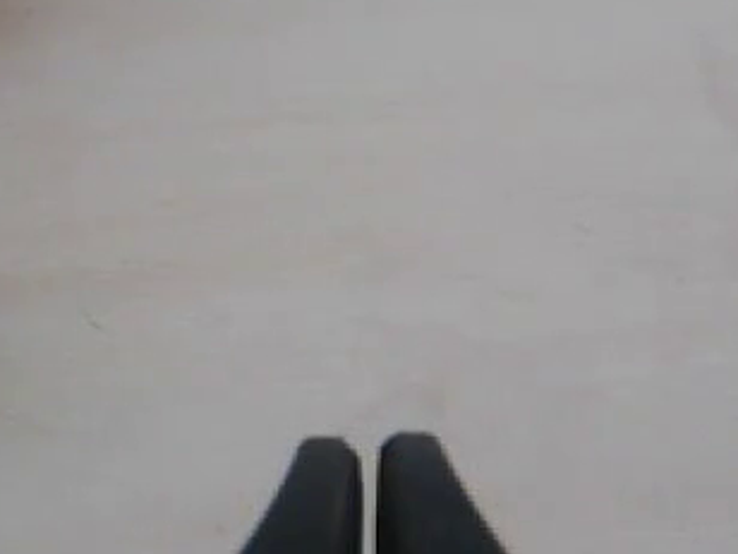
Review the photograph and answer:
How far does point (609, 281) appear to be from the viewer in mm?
360

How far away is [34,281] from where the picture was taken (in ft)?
1.269

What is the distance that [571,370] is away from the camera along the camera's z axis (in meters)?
0.333

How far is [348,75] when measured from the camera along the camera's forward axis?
1.530 ft

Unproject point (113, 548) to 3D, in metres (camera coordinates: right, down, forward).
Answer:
(-0.064, 0.068, 0.303)

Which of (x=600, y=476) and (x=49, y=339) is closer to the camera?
(x=600, y=476)

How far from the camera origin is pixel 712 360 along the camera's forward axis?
0.331 m

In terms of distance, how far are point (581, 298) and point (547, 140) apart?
3.33 inches

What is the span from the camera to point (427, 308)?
358 mm

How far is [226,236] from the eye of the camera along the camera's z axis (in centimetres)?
39.6

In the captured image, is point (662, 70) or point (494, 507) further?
point (662, 70)

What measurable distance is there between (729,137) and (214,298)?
0.187 metres

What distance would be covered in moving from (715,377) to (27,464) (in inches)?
7.46

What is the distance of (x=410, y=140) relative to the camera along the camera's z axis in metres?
0.428

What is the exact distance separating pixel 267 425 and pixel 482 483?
0.205 ft

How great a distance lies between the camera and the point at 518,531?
295mm

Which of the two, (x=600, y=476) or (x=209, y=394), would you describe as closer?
(x=600, y=476)

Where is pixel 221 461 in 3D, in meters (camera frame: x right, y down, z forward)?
(-0.039, 0.049, 0.321)

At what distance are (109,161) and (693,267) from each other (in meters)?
0.213

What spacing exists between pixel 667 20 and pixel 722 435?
0.725ft

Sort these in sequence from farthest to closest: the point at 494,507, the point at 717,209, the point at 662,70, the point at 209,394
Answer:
1. the point at 662,70
2. the point at 717,209
3. the point at 209,394
4. the point at 494,507

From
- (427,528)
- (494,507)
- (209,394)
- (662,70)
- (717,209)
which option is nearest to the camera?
(427,528)

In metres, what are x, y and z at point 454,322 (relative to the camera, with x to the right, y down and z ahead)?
(0.025, 0.013, 0.353)
